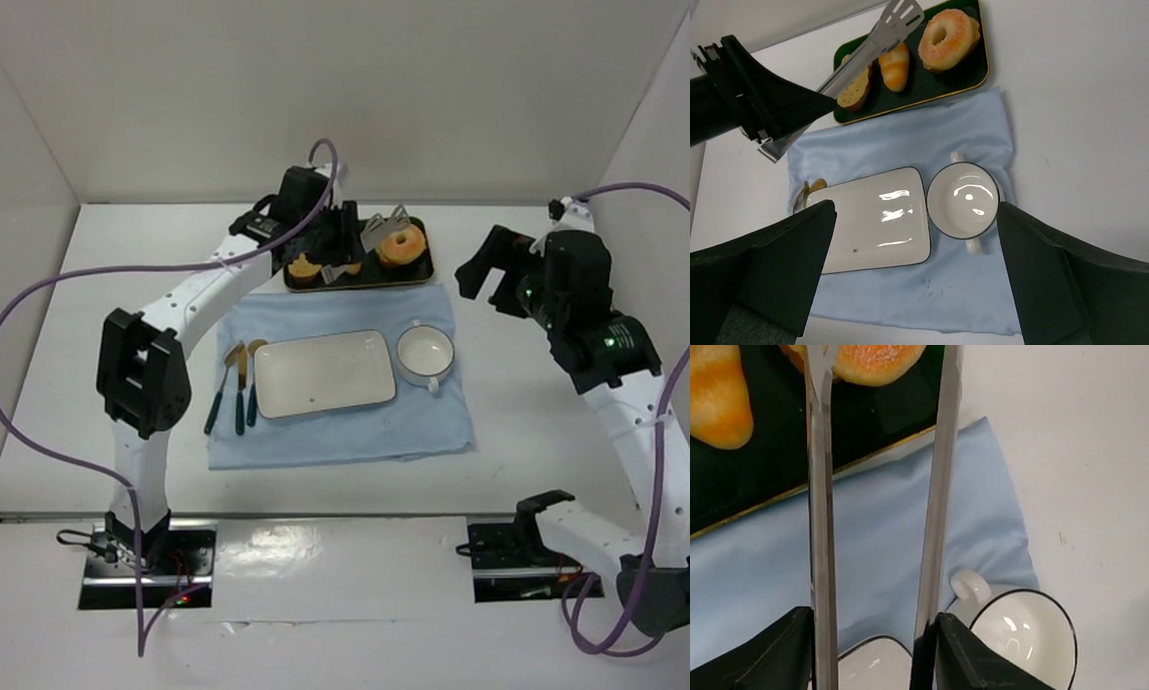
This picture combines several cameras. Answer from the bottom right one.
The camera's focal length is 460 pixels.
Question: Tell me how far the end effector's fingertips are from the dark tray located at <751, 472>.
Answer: 18.8 cm.

